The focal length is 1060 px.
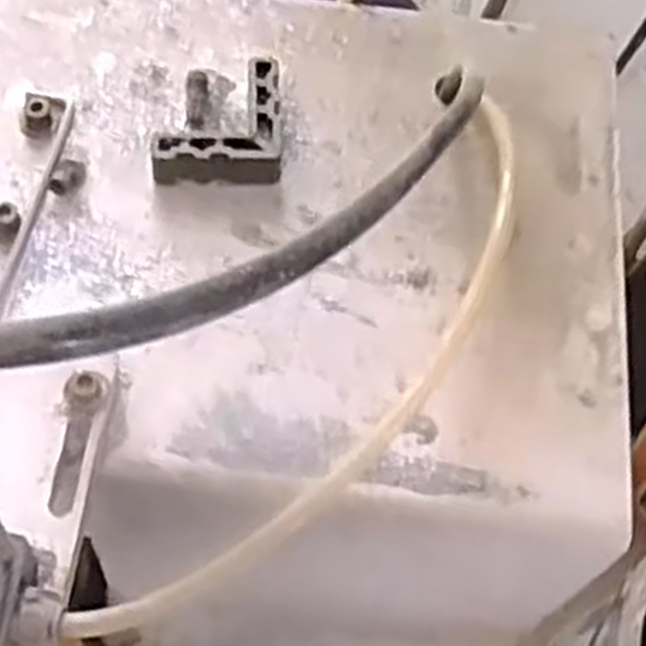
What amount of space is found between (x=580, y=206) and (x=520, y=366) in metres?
0.088

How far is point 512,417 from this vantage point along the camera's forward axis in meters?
0.452

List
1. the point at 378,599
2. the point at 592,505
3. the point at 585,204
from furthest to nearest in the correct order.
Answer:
1. the point at 378,599
2. the point at 585,204
3. the point at 592,505

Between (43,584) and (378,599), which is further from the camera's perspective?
(378,599)

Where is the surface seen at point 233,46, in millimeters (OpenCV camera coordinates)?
(-46, -140, 534)

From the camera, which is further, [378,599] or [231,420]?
[378,599]

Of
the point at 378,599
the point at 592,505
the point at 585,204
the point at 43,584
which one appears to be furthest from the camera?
the point at 378,599

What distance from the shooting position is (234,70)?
52.6 centimetres

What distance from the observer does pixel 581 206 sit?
499mm

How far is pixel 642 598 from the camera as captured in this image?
1015 mm

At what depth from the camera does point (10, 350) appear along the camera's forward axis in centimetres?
18.3

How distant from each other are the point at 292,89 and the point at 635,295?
0.844 meters

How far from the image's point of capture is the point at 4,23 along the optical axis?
0.530 m

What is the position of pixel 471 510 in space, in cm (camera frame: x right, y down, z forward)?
(6.0, 7.6, 43.6)

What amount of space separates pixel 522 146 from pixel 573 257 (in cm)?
6.3

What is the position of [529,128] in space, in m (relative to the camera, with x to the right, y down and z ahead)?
(0.099, -0.094, 0.520)

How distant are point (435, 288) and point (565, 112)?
12.0 cm

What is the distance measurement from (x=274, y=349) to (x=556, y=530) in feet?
0.450

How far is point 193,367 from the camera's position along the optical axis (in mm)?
450

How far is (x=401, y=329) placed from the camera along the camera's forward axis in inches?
18.34

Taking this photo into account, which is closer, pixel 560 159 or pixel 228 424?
pixel 228 424

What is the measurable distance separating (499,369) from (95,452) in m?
0.174

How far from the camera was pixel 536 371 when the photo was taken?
1.516 feet
